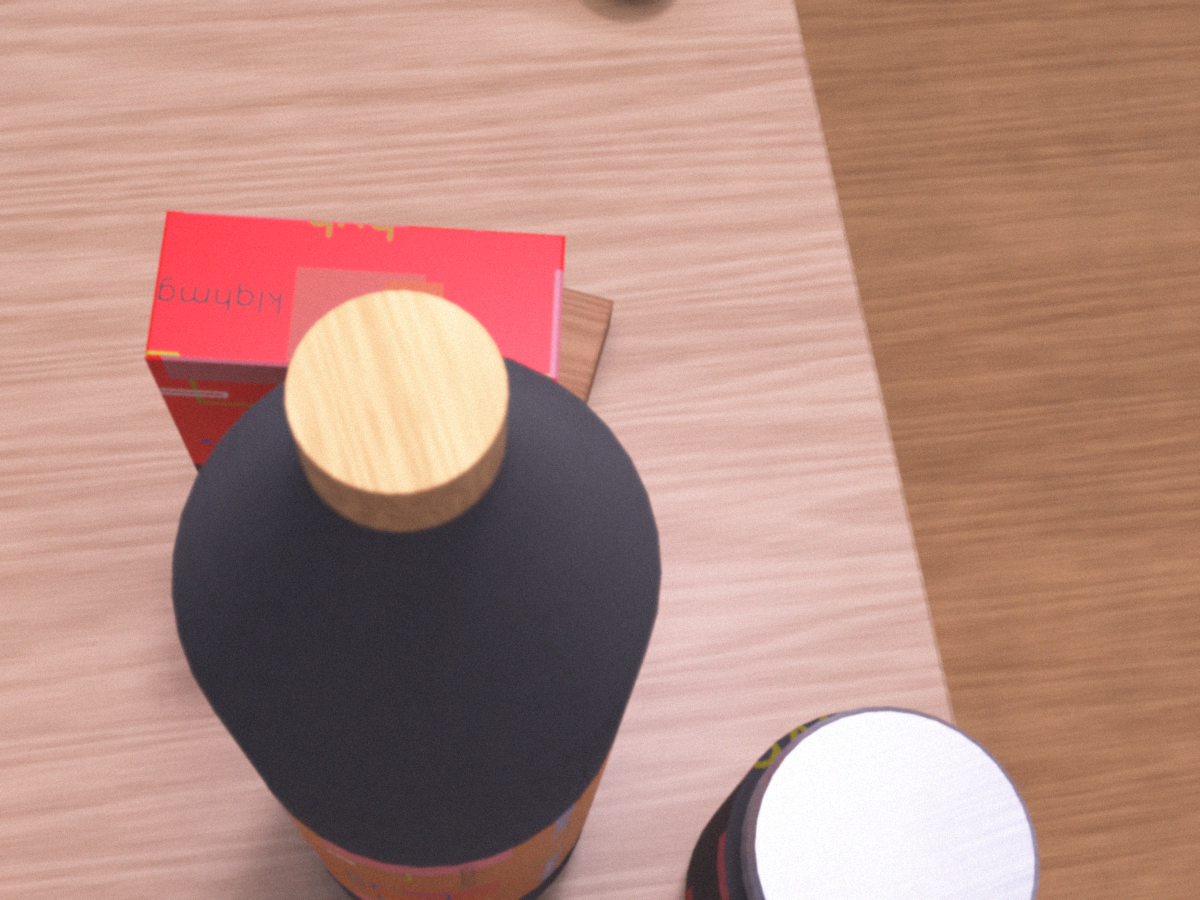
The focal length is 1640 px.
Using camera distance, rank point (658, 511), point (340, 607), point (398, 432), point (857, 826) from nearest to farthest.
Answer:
point (398, 432) < point (340, 607) < point (857, 826) < point (658, 511)

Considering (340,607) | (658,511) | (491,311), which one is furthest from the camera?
(658,511)

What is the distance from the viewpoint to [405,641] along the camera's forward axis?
0.829ft

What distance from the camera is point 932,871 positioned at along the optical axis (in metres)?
0.398

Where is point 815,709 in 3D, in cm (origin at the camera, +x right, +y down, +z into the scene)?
(6.9, 8.4, 52.8)

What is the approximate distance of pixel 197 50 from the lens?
1.982 ft

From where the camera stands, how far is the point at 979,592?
125.3 cm

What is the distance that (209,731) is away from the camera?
0.513m

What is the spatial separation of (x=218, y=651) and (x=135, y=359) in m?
0.303

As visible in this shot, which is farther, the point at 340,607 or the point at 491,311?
the point at 491,311

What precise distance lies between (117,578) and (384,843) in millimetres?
239

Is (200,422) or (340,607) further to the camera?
(200,422)

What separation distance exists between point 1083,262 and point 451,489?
4.032 ft

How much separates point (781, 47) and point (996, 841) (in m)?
0.333

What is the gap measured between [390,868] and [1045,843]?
927 millimetres

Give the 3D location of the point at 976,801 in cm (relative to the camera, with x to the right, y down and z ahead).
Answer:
(9.3, 8.7, 40.5)

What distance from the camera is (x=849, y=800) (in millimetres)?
403

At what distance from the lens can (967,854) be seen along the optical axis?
0.400 meters

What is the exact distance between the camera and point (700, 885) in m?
0.462

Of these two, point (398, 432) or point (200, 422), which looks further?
point (200, 422)

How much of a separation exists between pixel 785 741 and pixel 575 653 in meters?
0.167

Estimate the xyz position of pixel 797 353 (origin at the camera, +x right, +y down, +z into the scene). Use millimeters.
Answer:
(69, -34, 575)

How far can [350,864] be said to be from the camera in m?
0.377
